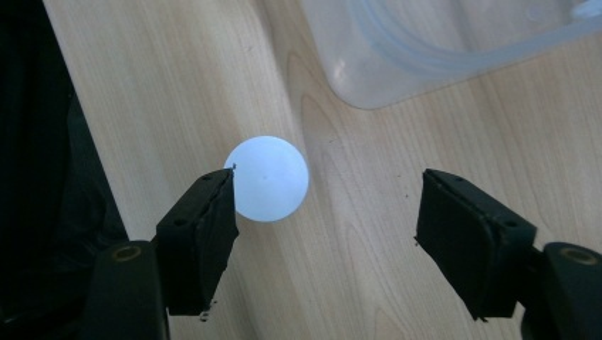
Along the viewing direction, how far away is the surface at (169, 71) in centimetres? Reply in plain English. From where the picture was taken, the surface at (169, 71) is about 19.2 centimeters away.
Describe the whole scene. A round white disc, which looks like a lid or cap, lies on a light wood-grain surface between two black gripper fingers. Part of a clear plastic container is at the top right. A dark area, possibly fabric, fills the left edge.
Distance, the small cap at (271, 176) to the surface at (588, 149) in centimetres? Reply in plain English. The real-world distance between the small cap at (271, 176) and the surface at (588, 149) is approximately 22.3 centimeters.
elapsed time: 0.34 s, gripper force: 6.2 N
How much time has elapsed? The elapsed time is 0.34 s.
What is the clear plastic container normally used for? It is normally used for holding or storing things.
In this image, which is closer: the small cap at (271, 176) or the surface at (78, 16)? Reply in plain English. Between the small cap at (271, 176) and the surface at (78, 16), the one closer to the camera is the small cap at (271, 176).
